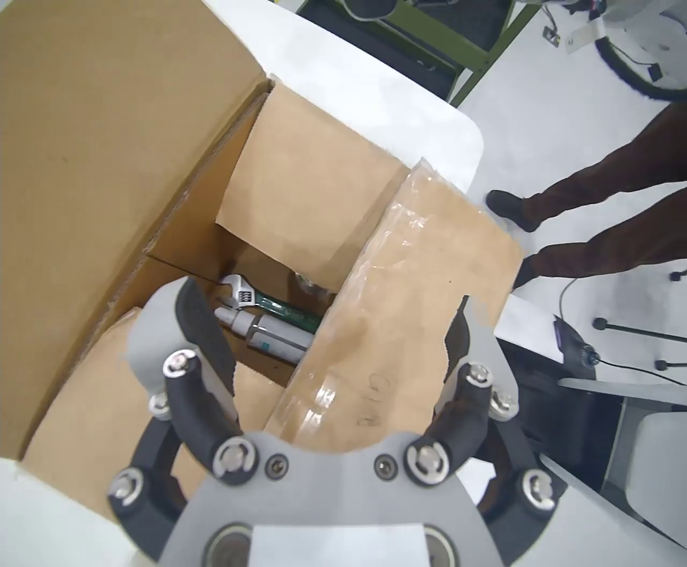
Query: Measure the straight-line distance from the wrench at (268, 306) to the tube at (267, 336).
Result: 4.4 cm
Query: Depth reading at the wrench at (268, 306)?
Result: 31.8 cm
Query: Can you tell if the tube at (267, 336) is more than 55 cm away from the camera?
Result: no
Query: Which is closer to where the photo was taken from, point (501, 69) or point (433, 69)?
Result: point (433, 69)
